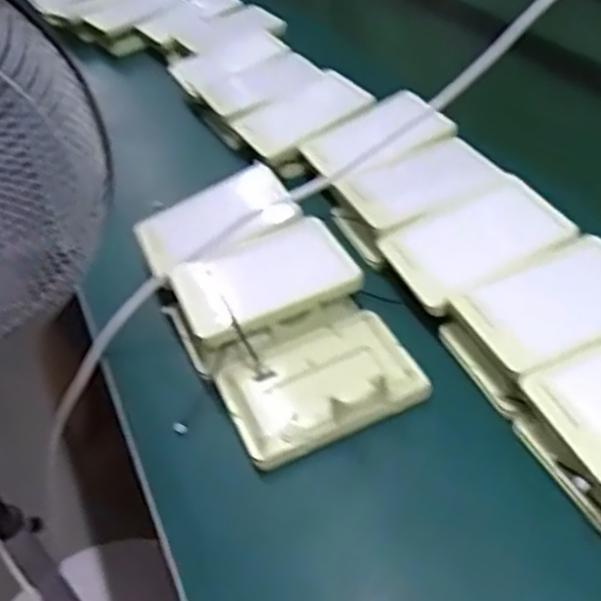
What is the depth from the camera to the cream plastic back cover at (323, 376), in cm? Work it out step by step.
Edges: (230, 418), (400, 342)
Real size across the view ≈ 13.6 cm
Size in pixels = √((400 - 230)² + (418 - 342)²) = 186 px
Focal length ≈ 760 px
Distance = focal length · real size / size in pixels = 760 · 13.6 / 186 = 55.6 cm
